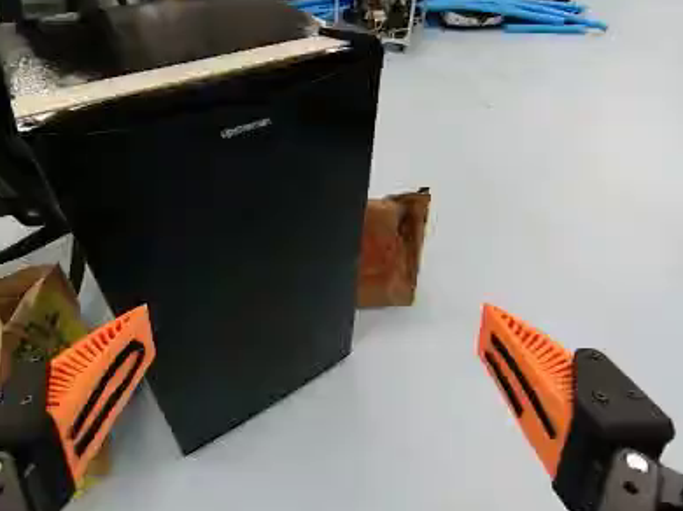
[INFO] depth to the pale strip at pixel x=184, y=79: 45.4 cm
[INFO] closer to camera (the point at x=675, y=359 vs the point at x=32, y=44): the point at x=32, y=44
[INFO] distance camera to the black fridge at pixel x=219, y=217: 56.8 cm
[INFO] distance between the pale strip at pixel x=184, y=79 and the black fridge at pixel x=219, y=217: 18.8 cm
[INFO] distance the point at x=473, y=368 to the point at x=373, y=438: 32.4 cm
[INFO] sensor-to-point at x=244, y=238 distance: 62.2 cm
